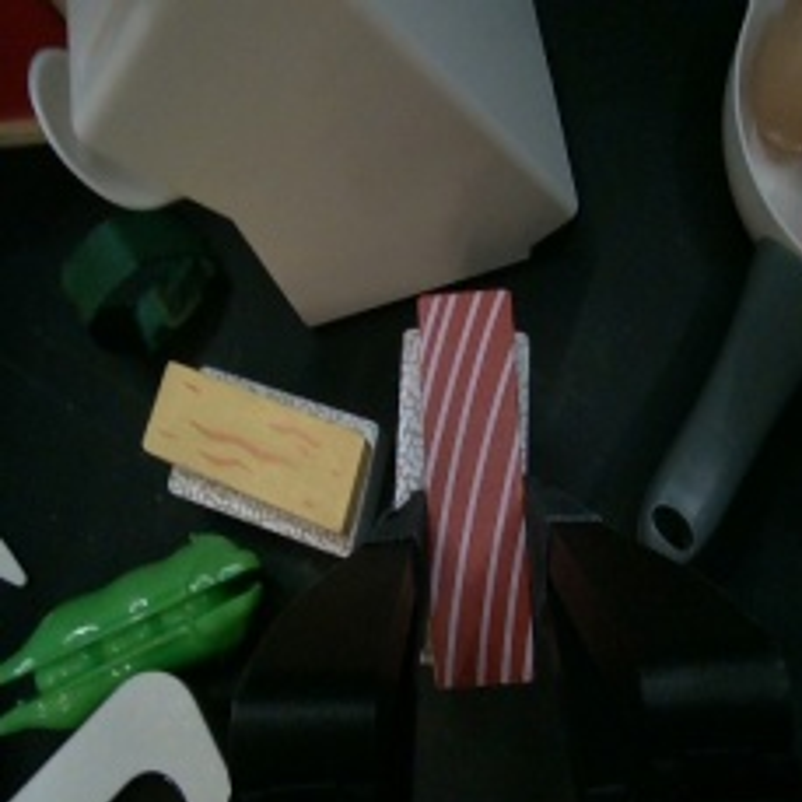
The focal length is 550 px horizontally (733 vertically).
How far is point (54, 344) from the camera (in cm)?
23.3
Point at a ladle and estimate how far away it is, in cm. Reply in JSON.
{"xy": [747, 372], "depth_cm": 17.0}
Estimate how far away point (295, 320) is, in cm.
21.8
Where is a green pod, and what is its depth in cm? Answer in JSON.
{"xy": [124, 625], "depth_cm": 18.4}
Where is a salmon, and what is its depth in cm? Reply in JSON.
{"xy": [467, 485], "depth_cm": 13.1}
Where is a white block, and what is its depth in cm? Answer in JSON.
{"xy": [316, 141], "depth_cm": 13.7}
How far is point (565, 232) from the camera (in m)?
0.208
